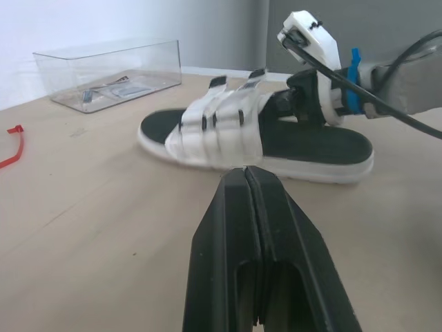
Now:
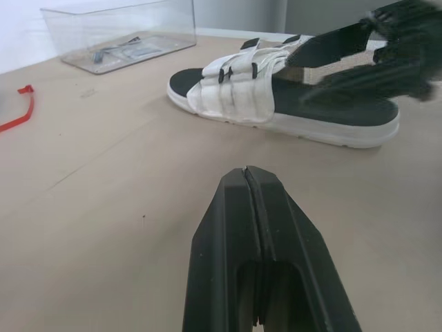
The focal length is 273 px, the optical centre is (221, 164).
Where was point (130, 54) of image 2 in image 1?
[119, 93]
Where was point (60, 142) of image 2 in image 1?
[50, 184]
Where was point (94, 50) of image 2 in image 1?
[83, 89]
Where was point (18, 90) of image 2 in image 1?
[7, 130]
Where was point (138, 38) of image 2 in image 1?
[126, 77]
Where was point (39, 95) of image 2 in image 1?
[29, 134]
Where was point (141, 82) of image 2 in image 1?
[130, 121]
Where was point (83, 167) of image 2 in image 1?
[74, 210]
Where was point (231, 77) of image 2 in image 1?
[215, 122]
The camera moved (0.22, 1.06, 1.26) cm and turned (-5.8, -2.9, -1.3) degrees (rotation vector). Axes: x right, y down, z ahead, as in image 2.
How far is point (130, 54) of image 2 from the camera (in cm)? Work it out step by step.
In image 1: (119, 93)
Lens distortion: small
Without the rotation = (119, 93) rotated by (5.8, 2.9, 1.3) degrees = (133, 62)
Disparity in y = 62 - 54 = 8 px, too small to triangulate
Depth ≈ 48.9 cm
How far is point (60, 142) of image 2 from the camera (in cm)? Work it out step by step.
In image 1: (50, 184)
Lens distortion: small
Without the rotation = (50, 184) rotated by (5.8, 2.9, 1.3) degrees = (69, 153)
Disparity in y = 153 - 142 = 11 px
Pixels from centre = 153 - 164 = -11 px
Depth = (focal length · move down - pixels from centre · move ahead) / disparity = (273 · 1.06 - (-11) · 1.26) / 11 = (289.38 - (-13.86)) / 11 = 303.24 / 11 = 27.6 cm
